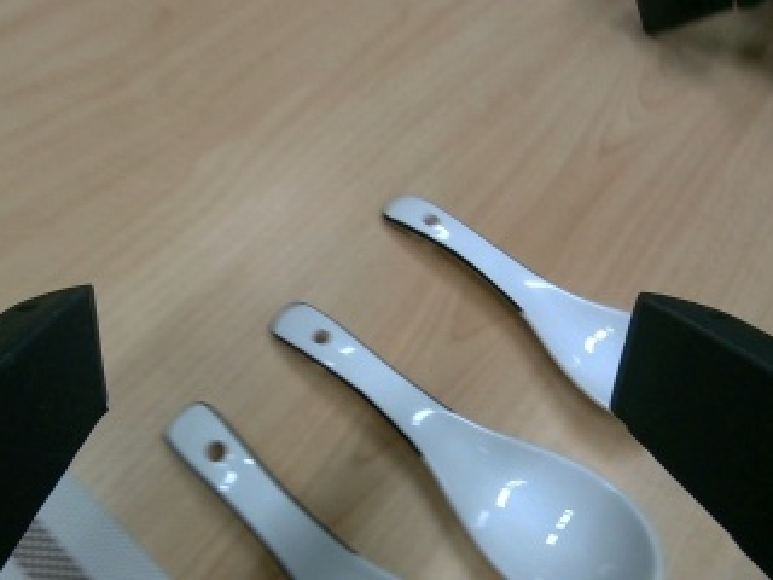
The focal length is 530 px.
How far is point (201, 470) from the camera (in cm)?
15.8
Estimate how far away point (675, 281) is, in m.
0.212
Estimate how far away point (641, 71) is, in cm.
27.5
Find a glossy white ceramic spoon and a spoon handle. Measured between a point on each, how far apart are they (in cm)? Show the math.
Glossy white ceramic spoon: at (551, 525), depth ≈ 15.4 cm
Spoon handle: at (303, 327), depth ≈ 18.5 cm
Gap across the image ≈ 9.3 cm
Depth gap = 18.5 − 15.4 = 3.1 cm
Straight-line distance = √(gap across the image² + depth gap²) = √(9.3² + 3.1²) = 9.8 cm
